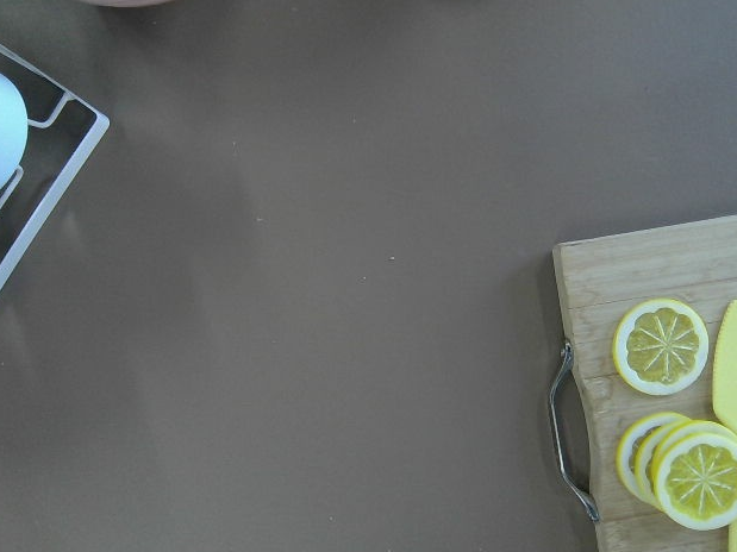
Prompt: Distance from the surface at column 220, row 352 to the surface at column 61, row 162?
[A] 0.161 meters
[B] 0.292 meters
[C] 0.049 meters
[D] 0.089 meters
Response: [A] 0.161 meters

Prompt: Is the gap between the camera and the surface at column 278, row 298 smaller than 0.5 meters?
[A] No
[B] Yes
Response: [B] Yes

Prompt: What distance is the surface at column 587, row 380 from the camera at?
[A] 0.662 meters
[B] 0.342 meters
Response: [B] 0.342 meters

Prompt: What's the depth to the surface at column 61, row 162?
[A] 0.703 meters
[B] 0.502 meters
[C] 0.358 meters
Response: [C] 0.358 meters

Prompt: What's the distance to the surface at column 424, row 491 from the camera position?
[A] 0.361 meters
[B] 0.229 meters
[C] 0.570 meters
[D] 0.899 meters
Response: [A] 0.361 meters

Prompt: Find the distance between the surface at column 664, row 349 and the camera.
[A] 0.338 meters
[B] 0.166 meters
[C] 0.081 meters
Response: [A] 0.338 meters

